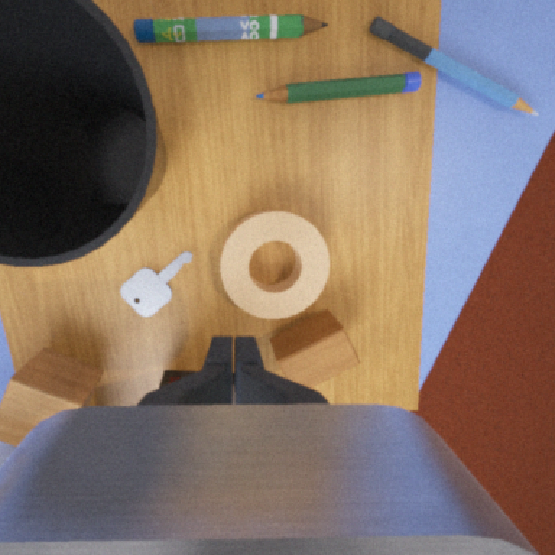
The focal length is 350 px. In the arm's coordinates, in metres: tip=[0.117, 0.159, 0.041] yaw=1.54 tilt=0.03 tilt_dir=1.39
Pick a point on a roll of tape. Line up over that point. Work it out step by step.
Roll of tape: pixel (292, 286)
Spot straight below the gripper: (229, 299)
Offset right in the image ≈ 0.038 m
Offset up in the image ≈ 0.013 m
Image right, in the arm's axes = (cos(yaw), sin(yaw)) = (cos(1.54), sin(1.54)) = (0.031, 1.000)
Image up, in the arm's axes = (-sin(yaw), cos(yaw)) = (-1.000, 0.031)
Move = offset right * image right + offset up * image up = 0.038 * (0.031, 1.000) + 0.013 * (-1.000, 0.031) = (-0.012, 0.038) m
New position = tip + move = (0.117, 0.159) + (-0.012, 0.038) = (0.105, 0.197) m
Length of the move = sqrt((-0.012)^2 + 0.038^2) = 0.040 m
Lined up before the move (within 0.02 m)? 0.040 >= 0.02, so no
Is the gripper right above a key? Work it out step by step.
Key: pixel (152, 286)
Spot straight below the gripper: (229, 299)
Offset right in the image ≈ -0.049 m
Offset up in the image ≈ 0.009 m
Image right, in the arm's axes = (cos(yaw), sin(yaw)) = (cos(1.54), sin(1.54)) = (0.031, 1.000)
Image up, in the arm's axes = (-sin(yaw), cos(yaw)) = (-1.000, 0.031)
Move = offset right * image right + offset up * image up = -0.049 * (0.031, 1.000) + 0.009 * (-1.000, 0.031) = (-0.011, -0.049) m
New position = tip + move = (0.117, 0.159) + (-0.011, -0.049) = (0.106, 0.110) m
Length of the move = sqrt((-0.011)^2 + (-0.049)^2) = 0.050 m
Lined up (within 0.02 m)? 0.050 >= 0.02, so no
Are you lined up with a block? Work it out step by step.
Block: pixel (314, 350)
Spot straight below the gripper: (229, 299)
Offset right in the image ≈ 0.049 m
Offset up in the image ≈ -0.021 m
Image right, in the arm's axes = (cos(yaw), sin(yaw)) = (cos(1.54), sin(1.54)) = (0.031, 1.000)
Image up, in the arm's axes = (-sin(yaw), cos(yaw)) = (-1.000, 0.031)
Move = offset right * image right + offset up * image up = 0.049 * (0.031, 1.000) + (-0.021) * (-1.000, 0.031) = (0.023, 0.048) m
New position = tip + move = (0.117, 0.159) + (0.023, 0.048) = (0.140, 0.207) m
Length of the move = sqrt(0.023^2 + 0.048^2) = 0.053 m
Lined up (within 0.02 m)? 0.053 >= 0.02, so no
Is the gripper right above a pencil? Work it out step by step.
Pencil: pixel (344, 88)
Spot straight below the gripper: (229, 299)
Offset right in the image ≈ 0.065 m
Offset up in the image ≈ 0.125 m
Image right, in the arm's axes = (cos(yaw), sin(yaw)) = (cos(1.54), sin(1.54)) = (0.031, 1.000)
Image up, in the arm's axes = (-sin(yaw), cos(yaw)) = (-1.000, 0.031)
Move = offset right * image right + offset up * image up = 0.065 * (0.031, 1.000) + 0.125 * (-1.000, 0.031) = (-0.123, 0.069) m
New position = tip + move = (0.117, 0.159) + (-0.123, 0.069) = (-0.006, 0.228) m
Length of the move = sqrt((-0.123)^2 + 0.069^2) = 0.141 m
Lined up (within 0.02 m)? 0.141 >= 0.02, so no
